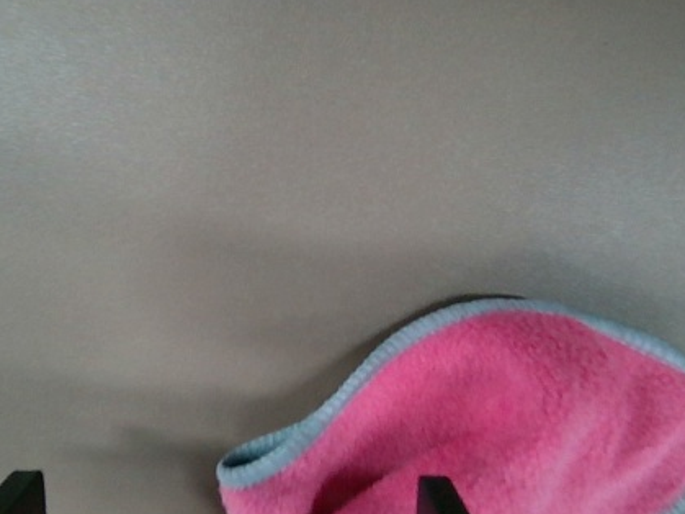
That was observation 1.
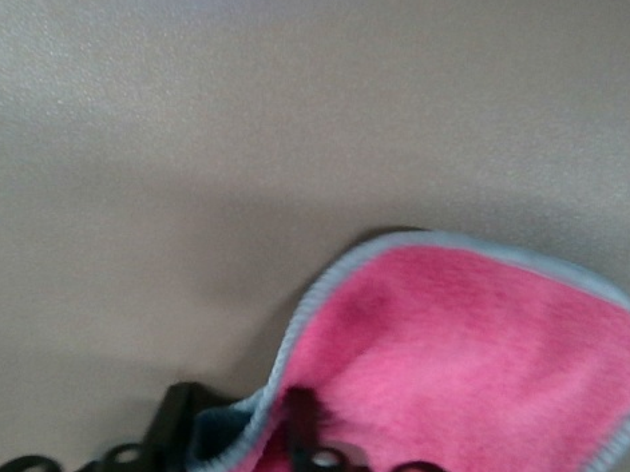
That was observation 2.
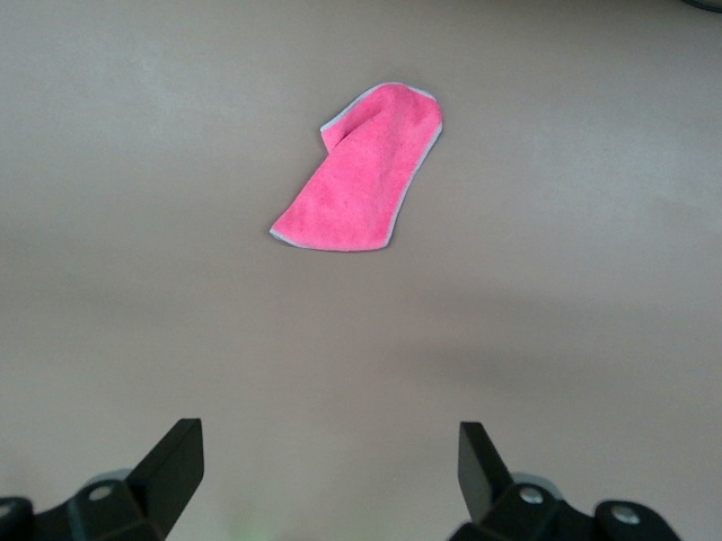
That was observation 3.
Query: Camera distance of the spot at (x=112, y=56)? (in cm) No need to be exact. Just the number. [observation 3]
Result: 52
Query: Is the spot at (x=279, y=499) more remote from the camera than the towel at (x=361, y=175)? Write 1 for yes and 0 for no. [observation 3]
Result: 1
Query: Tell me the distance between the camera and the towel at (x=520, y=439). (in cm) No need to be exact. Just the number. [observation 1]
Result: 18
